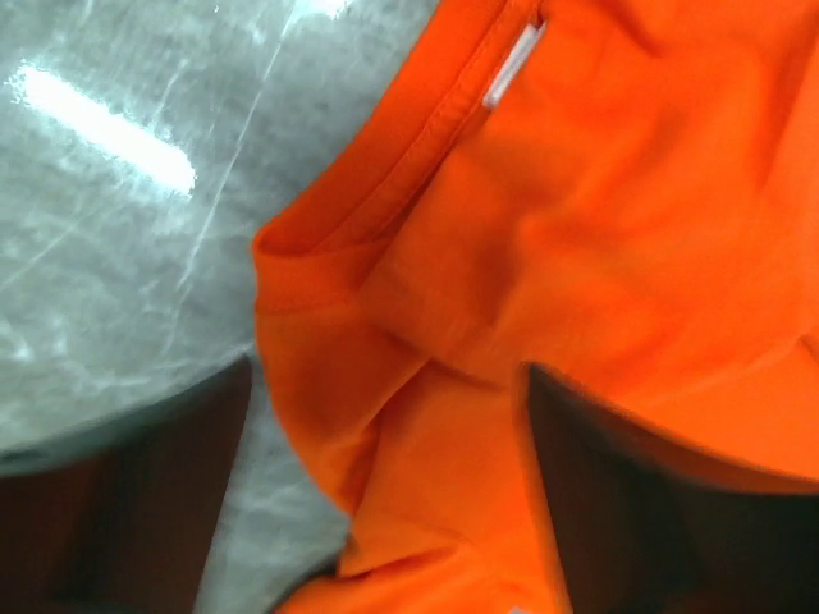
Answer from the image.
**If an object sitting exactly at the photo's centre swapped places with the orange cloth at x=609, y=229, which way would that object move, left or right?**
right

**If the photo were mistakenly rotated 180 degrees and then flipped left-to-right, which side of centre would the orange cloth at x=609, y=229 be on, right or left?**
right

